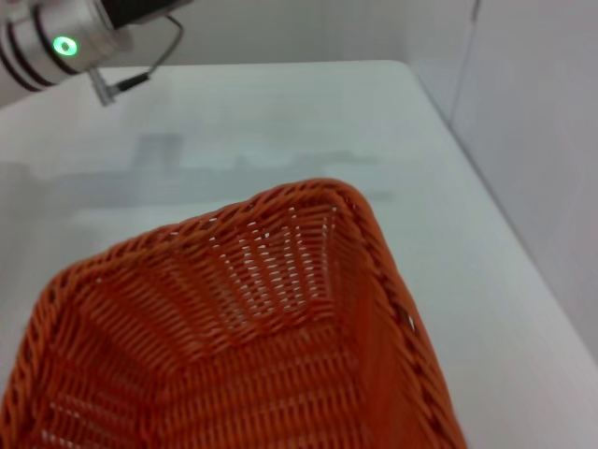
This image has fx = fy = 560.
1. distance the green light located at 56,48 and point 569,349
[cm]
Best guess: 46.0 cm.
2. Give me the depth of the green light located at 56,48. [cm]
45.2 cm, roughly.
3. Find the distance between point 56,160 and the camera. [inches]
Depth: 24.4 in.
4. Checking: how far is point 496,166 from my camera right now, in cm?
Roughly 55.3 cm.
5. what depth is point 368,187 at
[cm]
Around 58.0 cm.
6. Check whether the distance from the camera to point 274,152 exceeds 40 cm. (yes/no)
Yes.
